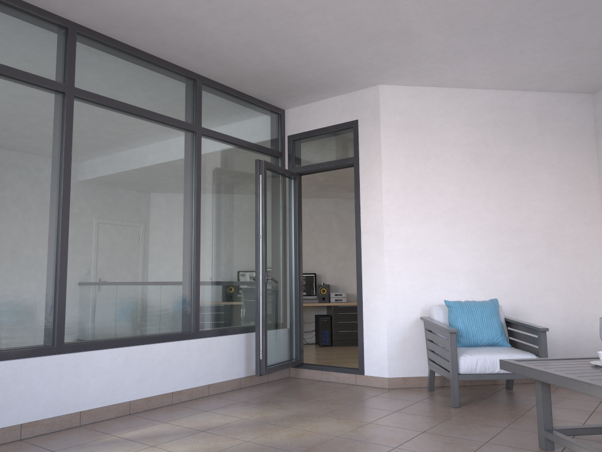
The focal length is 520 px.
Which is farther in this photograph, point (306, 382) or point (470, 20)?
point (306, 382)

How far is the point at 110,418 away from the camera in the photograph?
12.5 feet

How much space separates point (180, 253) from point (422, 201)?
2337 millimetres

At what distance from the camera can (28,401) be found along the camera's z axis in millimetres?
3346

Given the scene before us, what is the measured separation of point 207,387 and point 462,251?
2.70m

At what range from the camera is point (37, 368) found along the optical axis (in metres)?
3.41

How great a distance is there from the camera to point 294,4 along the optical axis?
365cm

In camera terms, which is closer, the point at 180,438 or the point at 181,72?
the point at 180,438

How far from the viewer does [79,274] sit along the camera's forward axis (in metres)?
3.76

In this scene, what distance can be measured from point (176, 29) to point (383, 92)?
210cm

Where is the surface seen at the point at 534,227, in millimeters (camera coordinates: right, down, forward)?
(2318, 15, 5172)

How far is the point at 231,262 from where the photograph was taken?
500 cm

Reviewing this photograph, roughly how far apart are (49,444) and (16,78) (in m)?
2.38

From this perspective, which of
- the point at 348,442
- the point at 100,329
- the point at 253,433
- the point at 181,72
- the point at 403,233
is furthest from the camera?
the point at 403,233

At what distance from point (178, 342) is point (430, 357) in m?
2.19

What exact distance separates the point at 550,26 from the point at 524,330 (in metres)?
2.46

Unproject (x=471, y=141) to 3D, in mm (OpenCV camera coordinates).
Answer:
(1693, -839, 5186)

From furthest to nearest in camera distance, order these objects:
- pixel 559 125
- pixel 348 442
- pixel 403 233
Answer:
pixel 559 125
pixel 403 233
pixel 348 442

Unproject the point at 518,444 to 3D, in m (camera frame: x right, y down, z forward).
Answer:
(1.29, 1.29, 3.08)

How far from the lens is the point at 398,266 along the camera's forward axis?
493cm

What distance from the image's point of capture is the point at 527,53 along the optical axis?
14.7 feet

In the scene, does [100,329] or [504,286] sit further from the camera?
[504,286]

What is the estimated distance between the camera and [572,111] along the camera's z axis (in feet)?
17.6
